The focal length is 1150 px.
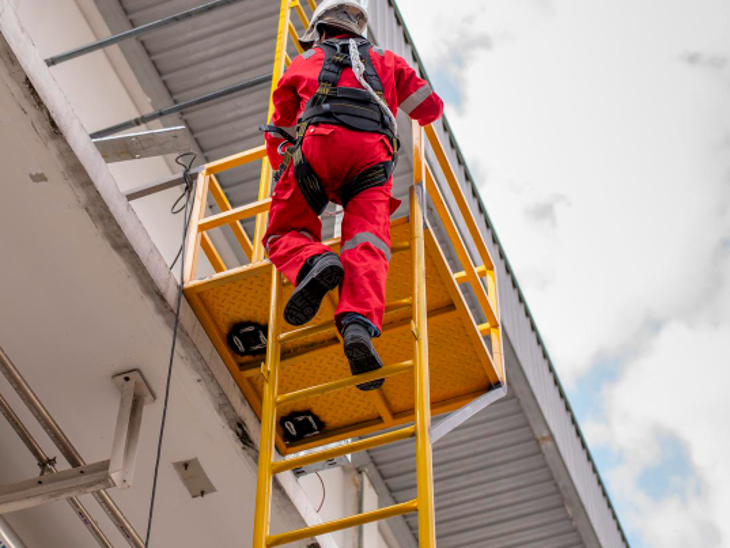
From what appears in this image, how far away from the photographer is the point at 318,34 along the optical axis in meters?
6.75

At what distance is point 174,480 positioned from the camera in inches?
283

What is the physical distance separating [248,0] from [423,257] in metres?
6.09

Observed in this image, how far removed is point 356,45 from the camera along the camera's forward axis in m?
6.45

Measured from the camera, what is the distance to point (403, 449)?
1294 cm

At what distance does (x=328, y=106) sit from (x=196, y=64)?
6.35m

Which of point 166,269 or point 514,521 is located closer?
point 166,269

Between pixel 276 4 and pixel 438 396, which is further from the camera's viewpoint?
pixel 276 4

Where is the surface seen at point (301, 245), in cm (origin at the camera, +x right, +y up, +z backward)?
(-32, 15, -590)

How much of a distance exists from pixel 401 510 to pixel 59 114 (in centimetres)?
267

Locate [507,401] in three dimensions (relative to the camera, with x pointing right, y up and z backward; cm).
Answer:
(147, -131, -1183)

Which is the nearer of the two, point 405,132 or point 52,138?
point 52,138

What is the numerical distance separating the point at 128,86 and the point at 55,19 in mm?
1525

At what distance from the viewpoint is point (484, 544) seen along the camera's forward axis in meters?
13.4

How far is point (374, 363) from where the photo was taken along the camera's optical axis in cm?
543

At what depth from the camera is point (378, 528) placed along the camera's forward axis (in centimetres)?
1326

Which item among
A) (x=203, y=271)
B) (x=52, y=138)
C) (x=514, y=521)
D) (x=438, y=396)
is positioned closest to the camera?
(x=52, y=138)

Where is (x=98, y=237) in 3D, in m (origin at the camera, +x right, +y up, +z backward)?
(-1.41, 0.20, -6.20)

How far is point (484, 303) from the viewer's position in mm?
7908

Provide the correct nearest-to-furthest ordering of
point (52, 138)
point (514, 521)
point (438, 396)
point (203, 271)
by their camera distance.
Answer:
point (52, 138) → point (438, 396) → point (203, 271) → point (514, 521)

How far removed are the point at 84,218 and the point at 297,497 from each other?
86.8 inches

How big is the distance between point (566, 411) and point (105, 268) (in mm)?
7478

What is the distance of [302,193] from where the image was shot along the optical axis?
6.12m
